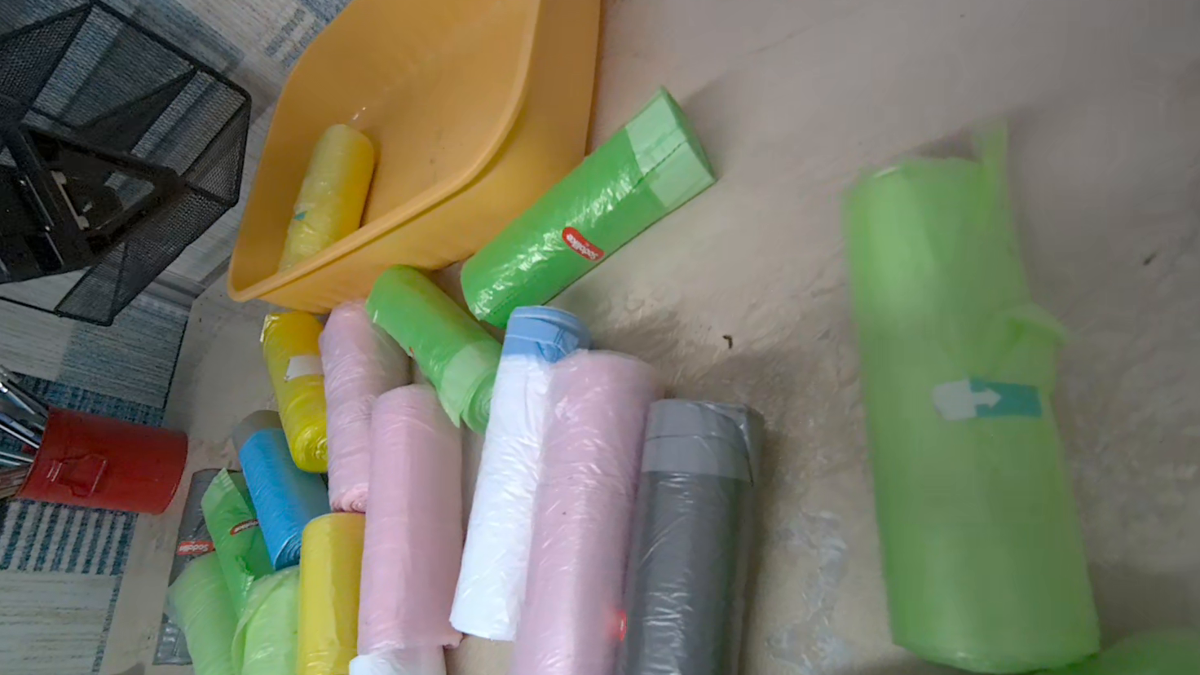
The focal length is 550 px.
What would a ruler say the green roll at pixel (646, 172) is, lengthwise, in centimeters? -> Looks like 14.8 centimetres.
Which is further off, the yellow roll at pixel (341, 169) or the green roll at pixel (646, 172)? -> The yellow roll sits farther back.
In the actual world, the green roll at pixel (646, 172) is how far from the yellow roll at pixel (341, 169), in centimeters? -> Straight line: 35.6 centimetres.
